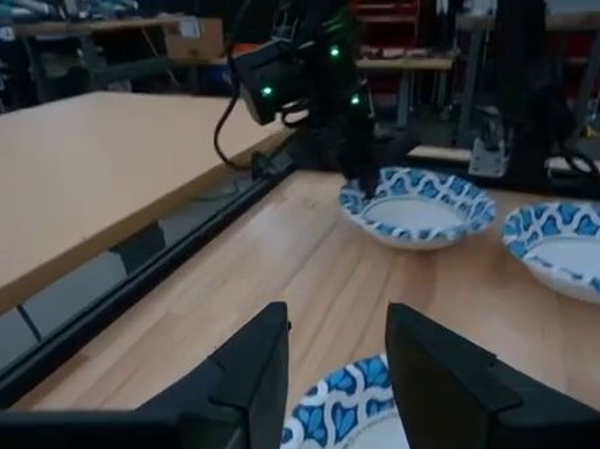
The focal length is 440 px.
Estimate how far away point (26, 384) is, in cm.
35.0
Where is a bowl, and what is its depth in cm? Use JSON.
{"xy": [429, 208], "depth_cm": 57.0}
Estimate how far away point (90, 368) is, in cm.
37.1
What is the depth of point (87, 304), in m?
0.429
